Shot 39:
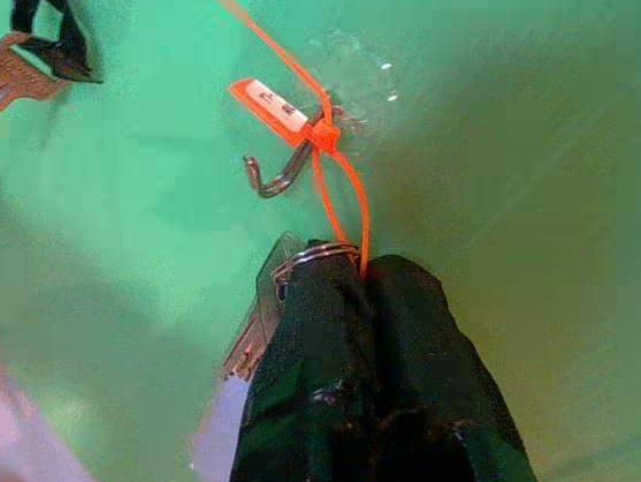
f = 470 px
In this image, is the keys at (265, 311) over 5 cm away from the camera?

yes

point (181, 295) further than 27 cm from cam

no

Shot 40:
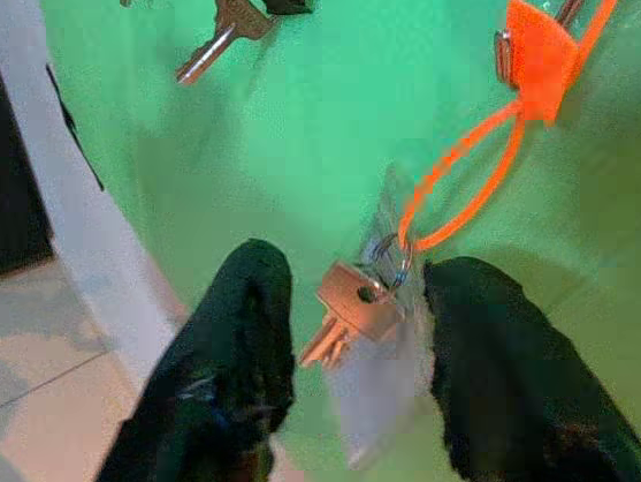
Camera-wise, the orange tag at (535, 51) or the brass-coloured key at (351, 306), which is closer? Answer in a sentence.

Between the orange tag at (535, 51) and the brass-coloured key at (351, 306), the one that comes first in depth is the orange tag.

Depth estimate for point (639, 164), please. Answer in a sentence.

In this image, the depth of point (639, 164) is roughly 8.6 cm.

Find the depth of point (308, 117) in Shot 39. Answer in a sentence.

From where the picture was taken, point (308, 117) in Shot 39 is about 9.9 cm away.

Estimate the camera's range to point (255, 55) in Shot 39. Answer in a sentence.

The estimated depth of point (255, 55) in Shot 39 from the camera is 10.1 cm.

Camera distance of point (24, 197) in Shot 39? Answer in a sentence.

The distance from the camera to point (24, 197) in Shot 39 is 19.0 cm.

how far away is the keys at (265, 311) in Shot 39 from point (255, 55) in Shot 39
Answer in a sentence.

The segment joining point (255, 55) in Shot 39 and the keys at (265, 311) in Shot 39 has a length of 5.9 cm.

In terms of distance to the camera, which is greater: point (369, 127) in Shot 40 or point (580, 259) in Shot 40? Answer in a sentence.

Of point (369, 127) in Shot 40 and point (580, 259) in Shot 40, the more remote from the camera is point (369, 127) in Shot 40.

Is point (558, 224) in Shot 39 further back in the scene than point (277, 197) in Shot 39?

no

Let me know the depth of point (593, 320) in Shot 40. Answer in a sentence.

The distance from the camera to point (593, 320) in Shot 40 is 10.3 cm.

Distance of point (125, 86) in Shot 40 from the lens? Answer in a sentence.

Along the camera's viewing axis, point (125, 86) in Shot 40 is 26.6 cm out.

